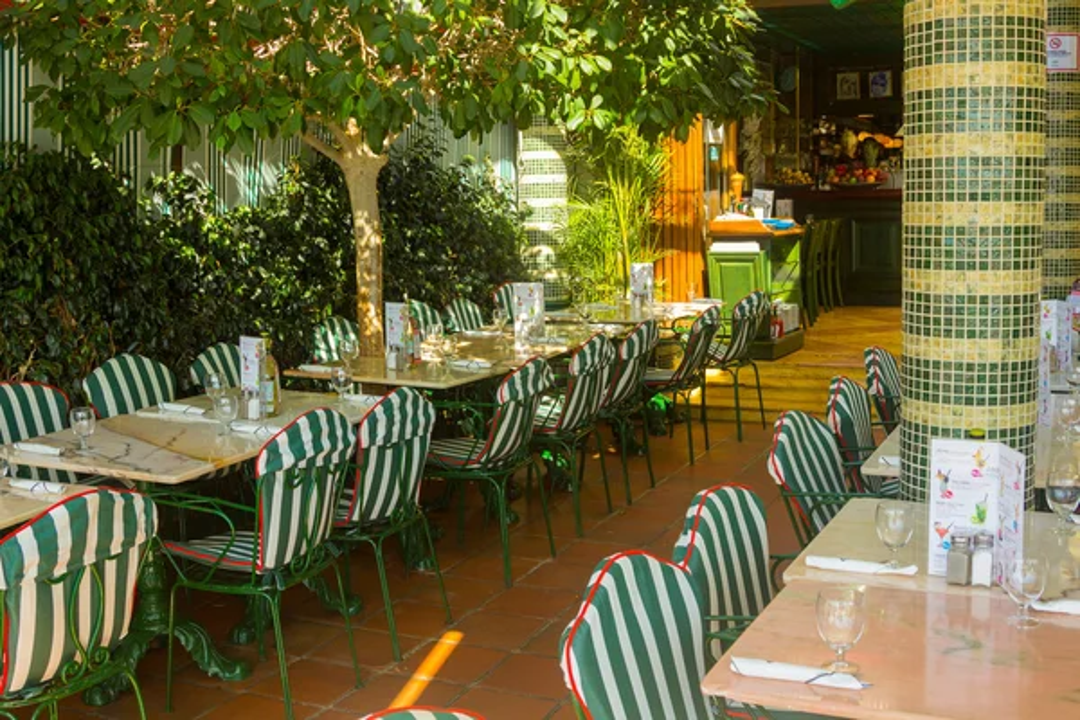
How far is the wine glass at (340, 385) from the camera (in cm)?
617.2
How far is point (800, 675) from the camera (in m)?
2.729
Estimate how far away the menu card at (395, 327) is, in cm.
721.5
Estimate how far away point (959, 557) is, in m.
3.379
